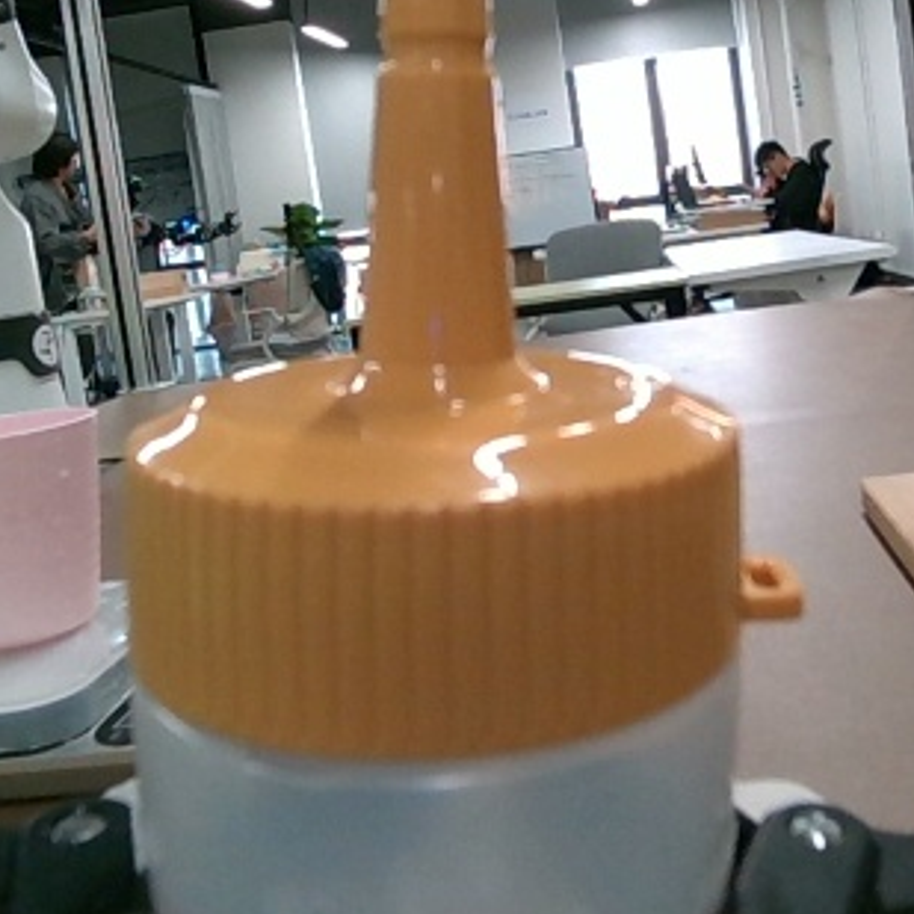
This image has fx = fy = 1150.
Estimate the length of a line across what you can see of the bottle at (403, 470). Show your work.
True size ≈ 4.7 cm
Edge pixels: (131, 470), (738, 470)
Size in the image = 738 - 131 = 607 px
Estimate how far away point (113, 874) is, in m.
0.104
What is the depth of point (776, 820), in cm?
11.4
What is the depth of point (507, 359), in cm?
9.9
